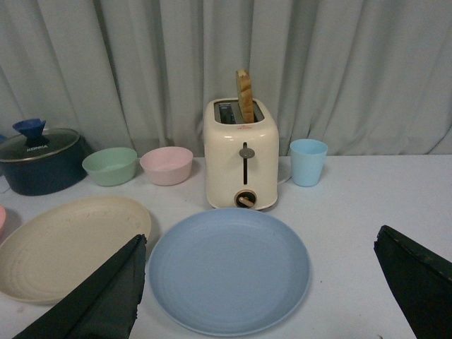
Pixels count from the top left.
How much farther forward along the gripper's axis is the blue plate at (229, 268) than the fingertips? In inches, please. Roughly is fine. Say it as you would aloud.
Eight inches
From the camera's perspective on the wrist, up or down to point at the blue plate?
Down
